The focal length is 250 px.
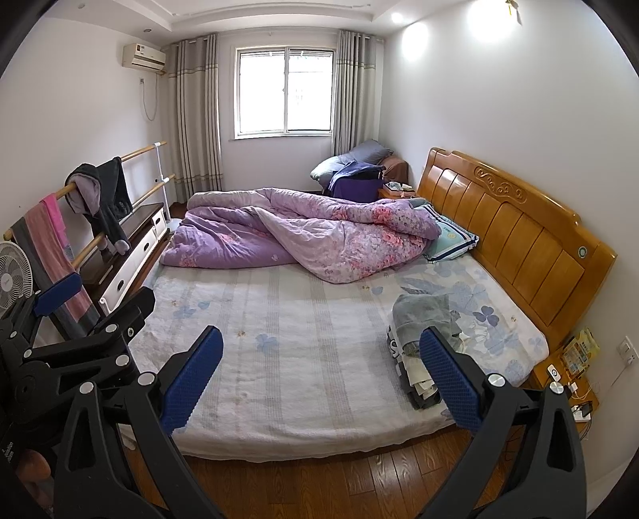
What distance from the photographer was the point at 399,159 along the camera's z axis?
2.62 metres

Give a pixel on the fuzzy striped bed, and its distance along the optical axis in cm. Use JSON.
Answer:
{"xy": [280, 343], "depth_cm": 91.3}

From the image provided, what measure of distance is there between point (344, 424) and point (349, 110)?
331.5 cm

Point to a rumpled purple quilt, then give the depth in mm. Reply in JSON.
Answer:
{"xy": [304, 232], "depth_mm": 1337}

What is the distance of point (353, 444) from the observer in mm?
644

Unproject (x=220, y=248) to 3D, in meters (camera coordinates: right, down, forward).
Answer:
(-0.551, -0.072, 1.286)

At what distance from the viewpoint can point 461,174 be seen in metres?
1.61

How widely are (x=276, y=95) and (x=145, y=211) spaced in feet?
7.18

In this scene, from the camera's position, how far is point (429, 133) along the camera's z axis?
2.02 metres

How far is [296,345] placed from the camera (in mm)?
915

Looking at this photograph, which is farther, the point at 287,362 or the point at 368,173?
the point at 368,173

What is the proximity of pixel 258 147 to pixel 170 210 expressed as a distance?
146.7 centimetres

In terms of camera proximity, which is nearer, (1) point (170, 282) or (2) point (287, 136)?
(1) point (170, 282)

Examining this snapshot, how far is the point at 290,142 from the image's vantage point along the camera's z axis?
3047 millimetres

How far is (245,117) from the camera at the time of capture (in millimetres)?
2827

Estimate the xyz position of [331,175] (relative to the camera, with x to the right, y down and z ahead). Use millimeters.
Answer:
(115, -963, 2678)

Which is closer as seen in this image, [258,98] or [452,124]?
[452,124]

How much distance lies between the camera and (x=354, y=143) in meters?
3.10

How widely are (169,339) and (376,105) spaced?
3494 millimetres
